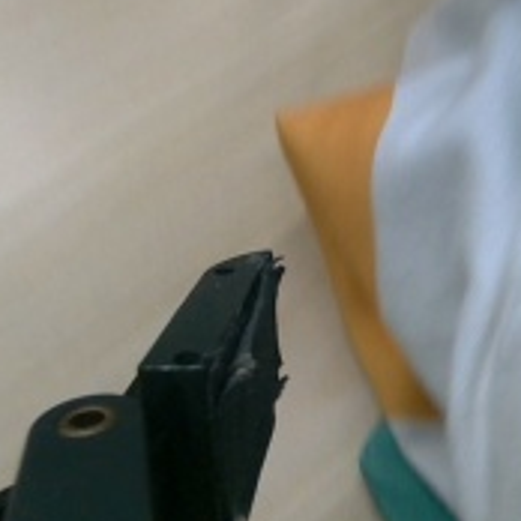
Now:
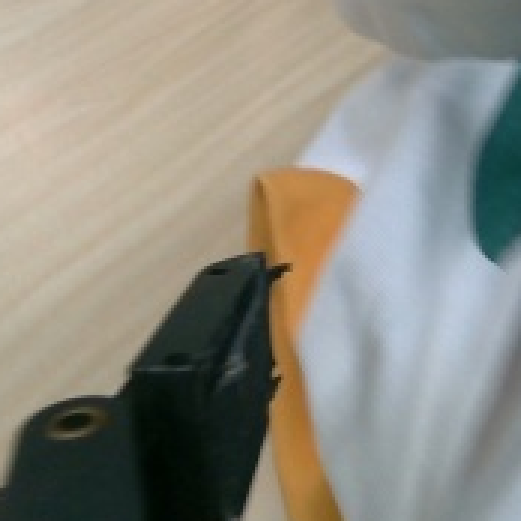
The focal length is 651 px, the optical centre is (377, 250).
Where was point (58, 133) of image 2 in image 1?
[100, 6]
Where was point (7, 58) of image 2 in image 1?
out of view
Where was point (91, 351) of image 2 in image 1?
[125, 182]
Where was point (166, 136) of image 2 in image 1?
[206, 12]
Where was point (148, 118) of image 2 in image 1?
out of view
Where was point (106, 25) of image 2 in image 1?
out of view
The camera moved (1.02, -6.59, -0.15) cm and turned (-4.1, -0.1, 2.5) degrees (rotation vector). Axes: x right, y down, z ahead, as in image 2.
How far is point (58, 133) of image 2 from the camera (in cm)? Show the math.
In image 1: (100, 6)
Lens distortion: small
With the camera's turn undone = (100, 6) rotated by (4.1, 0.1, -2.5) degrees = (81, -36)
Disparity in y = -36 - 133 = -169 px
Pixels from centre = -36 - 250 = -286 px
Depth = (focal length * move down - pixels from centre * move ahead) / disparity = (651 * (-6.59) - (-286) * (-0.15)) / (-169) = (-4290.09 - 42.9) / (-169) = -4332.99 / (-169) = 25.6 cm
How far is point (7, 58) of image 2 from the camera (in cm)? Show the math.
In image 1: out of view, so can't triangulate
Estimated depth ≈ 27.8 cm
